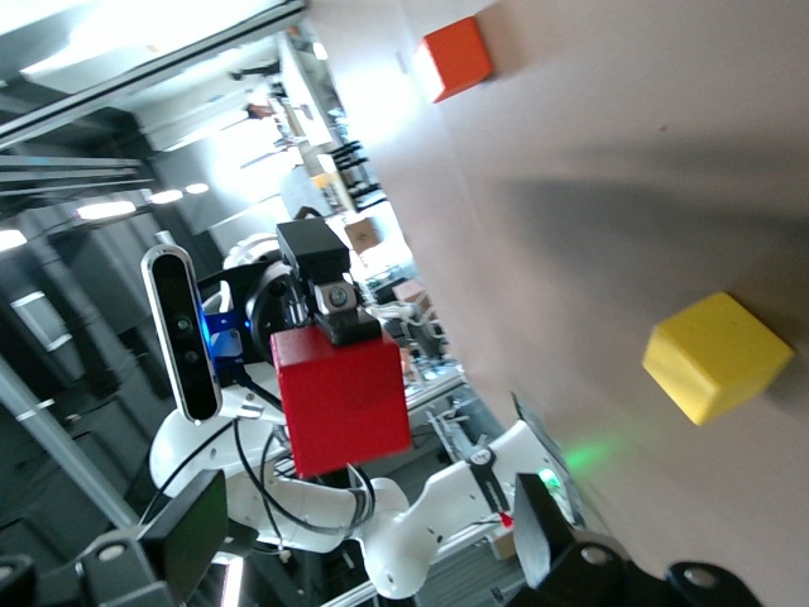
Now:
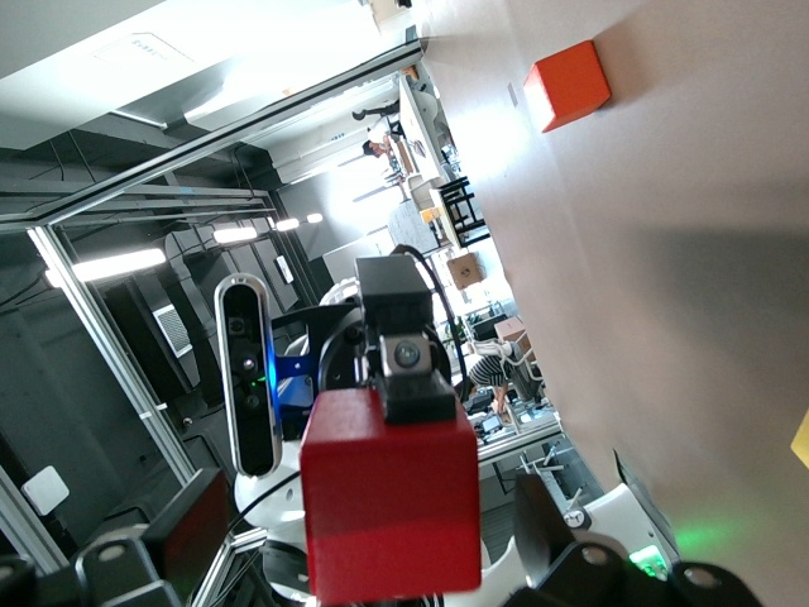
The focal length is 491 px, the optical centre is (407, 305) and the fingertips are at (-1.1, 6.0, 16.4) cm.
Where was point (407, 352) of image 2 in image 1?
[337, 295]
